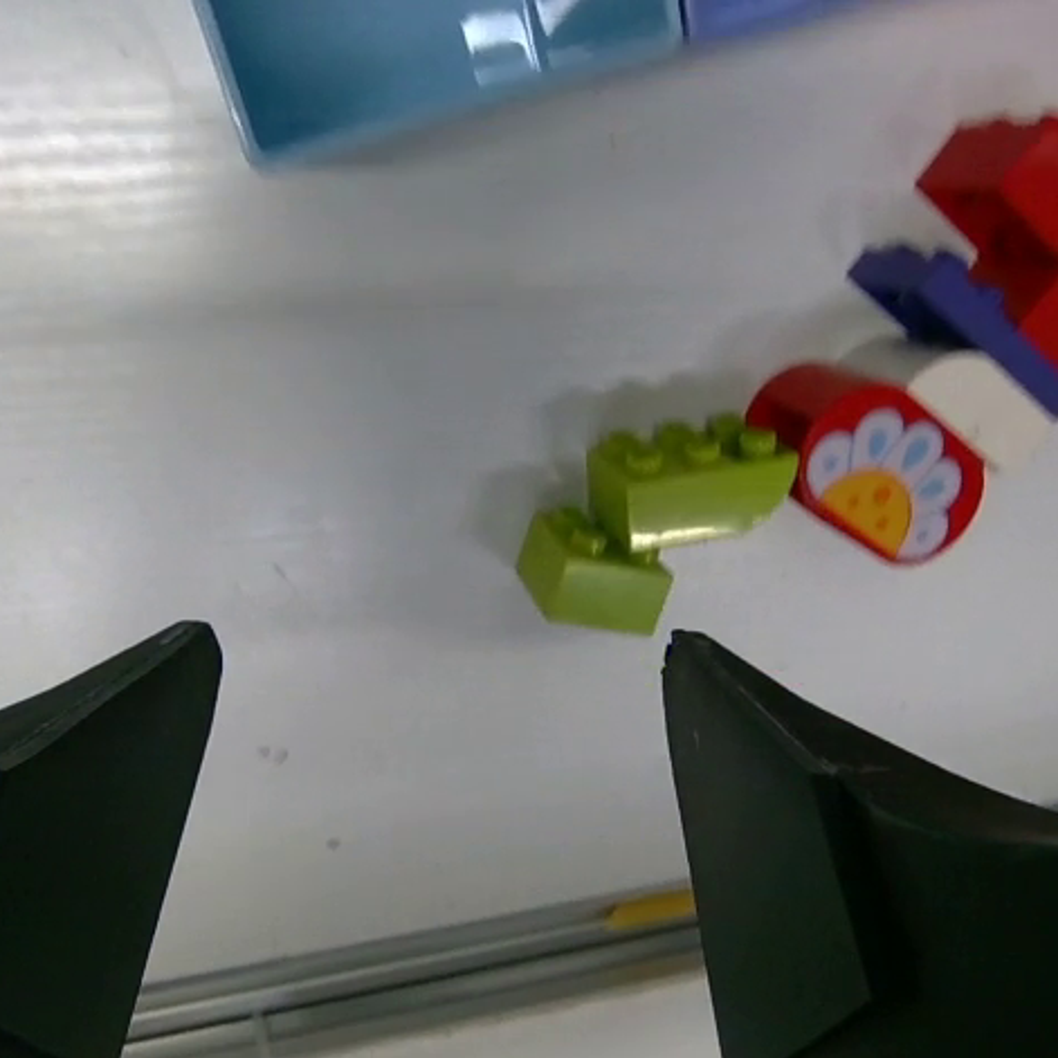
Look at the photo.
the red lego located at (892, 481)_width (mm):
37
estimated depth of the red lego located at (892, 481) (mm):
235
the red lego located at (892, 481) maximum length (mm):
68
the metal rail located at (252, 1020) camera range (mm):
303
